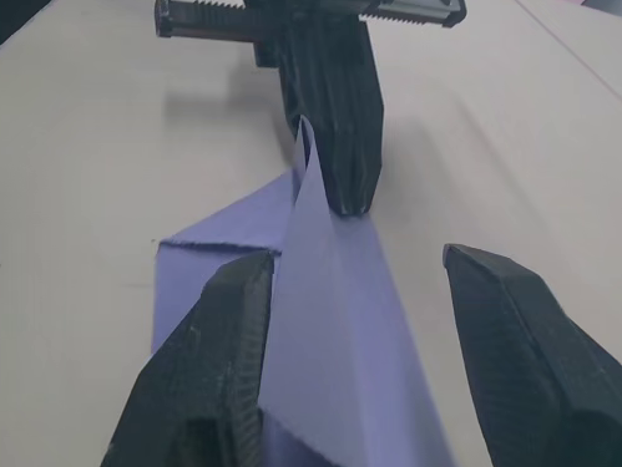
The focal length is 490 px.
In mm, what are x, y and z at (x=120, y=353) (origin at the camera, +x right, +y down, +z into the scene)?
(-47, 29, 121)

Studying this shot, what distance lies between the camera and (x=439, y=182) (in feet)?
0.704

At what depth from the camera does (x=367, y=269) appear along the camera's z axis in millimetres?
155

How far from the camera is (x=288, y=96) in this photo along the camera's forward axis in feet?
0.571

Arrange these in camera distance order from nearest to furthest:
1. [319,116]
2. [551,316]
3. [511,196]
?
[551,316], [319,116], [511,196]

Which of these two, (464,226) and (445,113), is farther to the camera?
(445,113)

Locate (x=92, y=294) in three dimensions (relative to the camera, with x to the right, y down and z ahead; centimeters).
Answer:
(-5.7, 1.6, 12.9)

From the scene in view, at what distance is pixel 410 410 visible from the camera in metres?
0.123

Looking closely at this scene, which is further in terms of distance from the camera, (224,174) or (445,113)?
(445,113)

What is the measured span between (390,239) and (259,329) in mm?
100

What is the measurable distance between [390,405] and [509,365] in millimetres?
57

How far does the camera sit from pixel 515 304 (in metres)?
0.072

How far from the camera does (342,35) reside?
171 mm

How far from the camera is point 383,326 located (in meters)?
0.141

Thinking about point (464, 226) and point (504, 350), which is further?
point (464, 226)

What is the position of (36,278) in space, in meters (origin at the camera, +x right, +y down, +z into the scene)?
(-0.071, 0.012, 0.128)

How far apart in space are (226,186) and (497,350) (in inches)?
4.73

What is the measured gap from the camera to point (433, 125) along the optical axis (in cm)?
25.2

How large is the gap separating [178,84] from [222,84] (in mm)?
20

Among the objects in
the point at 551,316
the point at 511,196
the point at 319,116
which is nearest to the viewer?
the point at 551,316

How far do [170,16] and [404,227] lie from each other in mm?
112

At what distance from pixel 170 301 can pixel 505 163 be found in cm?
18.3

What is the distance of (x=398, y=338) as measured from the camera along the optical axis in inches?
5.53
